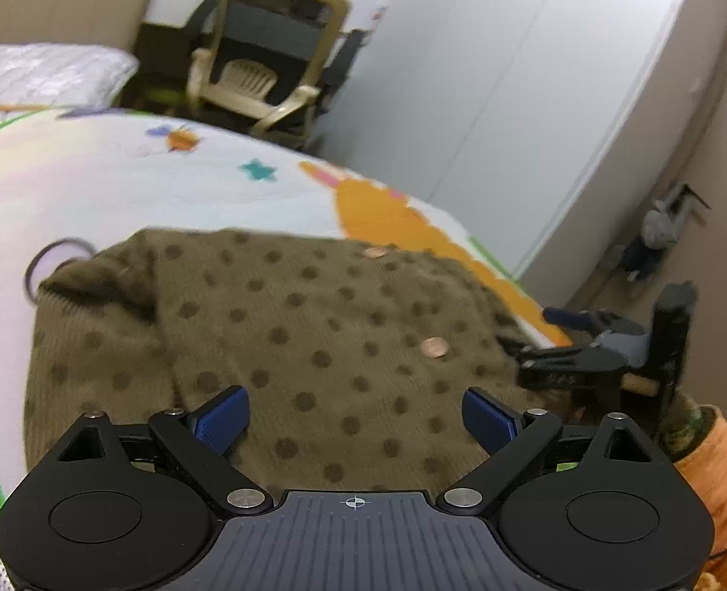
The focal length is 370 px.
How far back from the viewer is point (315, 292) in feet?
0.669

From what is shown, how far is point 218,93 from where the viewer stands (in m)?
1.057

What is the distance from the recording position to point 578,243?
37.99 inches

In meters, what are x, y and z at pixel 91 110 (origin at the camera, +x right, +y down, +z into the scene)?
(-0.344, -0.243, 0.339)

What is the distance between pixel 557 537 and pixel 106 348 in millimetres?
179

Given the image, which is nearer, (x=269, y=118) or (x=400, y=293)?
(x=400, y=293)

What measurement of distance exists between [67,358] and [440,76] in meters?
1.302

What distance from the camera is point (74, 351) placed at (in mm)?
131

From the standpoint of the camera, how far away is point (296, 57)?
1133 millimetres

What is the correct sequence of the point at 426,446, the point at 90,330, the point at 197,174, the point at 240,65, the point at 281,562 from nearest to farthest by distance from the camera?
the point at 281,562 < the point at 90,330 < the point at 426,446 < the point at 197,174 < the point at 240,65

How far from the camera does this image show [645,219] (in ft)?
3.137

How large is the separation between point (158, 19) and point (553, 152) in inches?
53.65

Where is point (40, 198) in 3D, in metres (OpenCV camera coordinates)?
(-0.254, -0.081, 0.205)

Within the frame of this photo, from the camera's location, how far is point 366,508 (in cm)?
5.9

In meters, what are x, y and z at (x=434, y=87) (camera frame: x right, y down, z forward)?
(0.246, -0.710, 1.117)

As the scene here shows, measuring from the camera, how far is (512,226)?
92.5 cm

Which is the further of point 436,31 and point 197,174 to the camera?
point 436,31

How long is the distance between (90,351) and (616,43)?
3.675 feet

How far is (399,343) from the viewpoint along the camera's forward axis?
8.54 inches

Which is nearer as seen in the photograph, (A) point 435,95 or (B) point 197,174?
(B) point 197,174

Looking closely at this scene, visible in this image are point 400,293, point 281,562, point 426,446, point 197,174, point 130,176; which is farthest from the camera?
point 197,174

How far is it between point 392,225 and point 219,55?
3.704 ft

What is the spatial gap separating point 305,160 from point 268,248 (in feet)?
1.017
